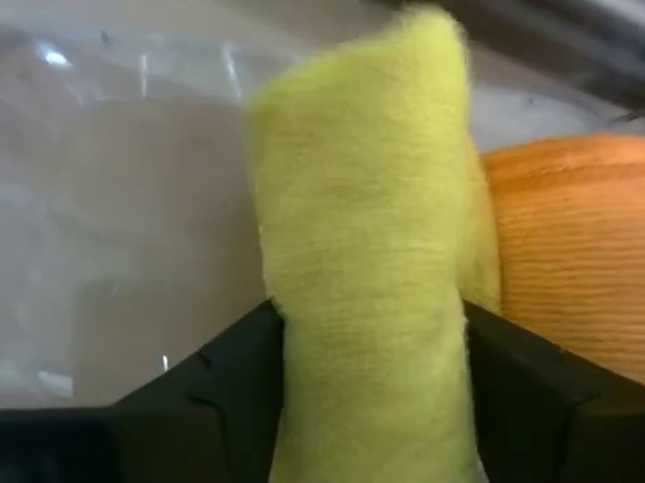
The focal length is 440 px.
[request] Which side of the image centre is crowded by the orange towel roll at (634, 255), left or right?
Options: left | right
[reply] right
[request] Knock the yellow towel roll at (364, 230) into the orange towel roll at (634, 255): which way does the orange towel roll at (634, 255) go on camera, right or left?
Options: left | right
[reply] right
